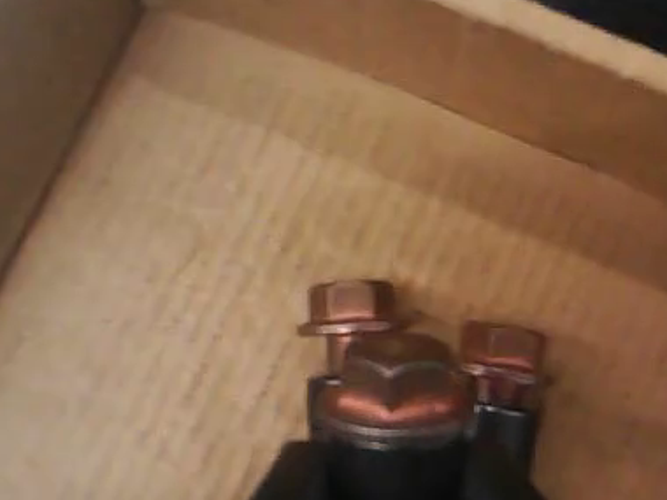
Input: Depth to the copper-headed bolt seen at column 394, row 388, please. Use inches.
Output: About 4.2 in from the camera.
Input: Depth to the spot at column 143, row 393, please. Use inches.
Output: About 6.7 in from the camera.
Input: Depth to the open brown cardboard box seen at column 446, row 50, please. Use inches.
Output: About 5.8 in from the camera.
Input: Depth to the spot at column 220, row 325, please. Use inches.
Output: About 6.7 in from the camera.
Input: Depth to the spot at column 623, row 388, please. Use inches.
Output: About 6.4 in from the camera.
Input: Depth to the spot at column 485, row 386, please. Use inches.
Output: About 5.9 in from the camera.
